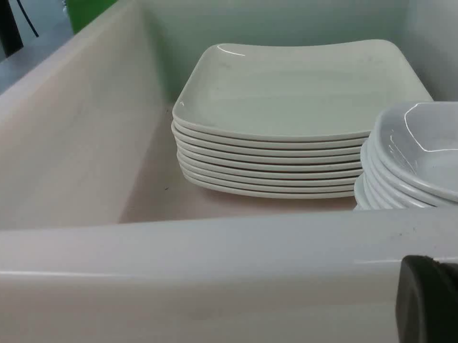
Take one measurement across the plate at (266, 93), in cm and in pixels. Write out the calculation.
True span ≈ 23.1 cm
Opposite edges: (179, 95), (424, 88)
Apparent span = √((424 - 179)² + (95 - 88)²) = 245 px
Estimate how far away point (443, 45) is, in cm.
48.1
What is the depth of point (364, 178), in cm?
25.9
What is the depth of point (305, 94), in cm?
45.2
